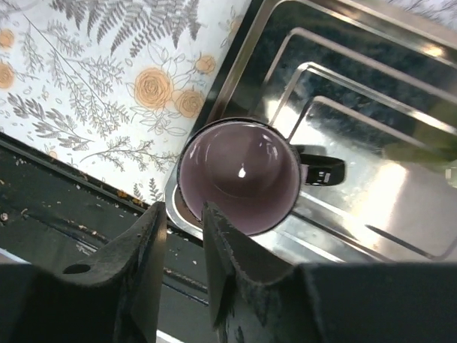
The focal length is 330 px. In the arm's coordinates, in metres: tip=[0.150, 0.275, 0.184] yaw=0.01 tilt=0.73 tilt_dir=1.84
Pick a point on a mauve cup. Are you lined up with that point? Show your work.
Mauve cup: at (245, 171)
Spot straight below the gripper: (219, 164)
Offset right in the picture ≈ 0.021 m
Offset up in the picture ≈ -0.006 m
Picture right, in the arm's axes = (cos(yaw), sin(yaw)) = (cos(0.01), sin(0.01)) = (1.000, 0.010)
Picture up, in the arm's axes = (-sin(yaw), cos(yaw)) = (-0.010, 1.000)
Move = offset right × picture right + offset up × picture up = 0.021 × (1.000, 0.010) + (-0.006) × (-0.010, 1.000) = (0.021, -0.006) m
Goal = tip + move = (0.150, 0.275) + (0.021, -0.006) = (0.171, 0.269) m
Length of the move = √(0.021² + (-0.006)²) = 0.022 m
Lined up (within 0.02 m)? 0.022 ≥ 0.02, so no
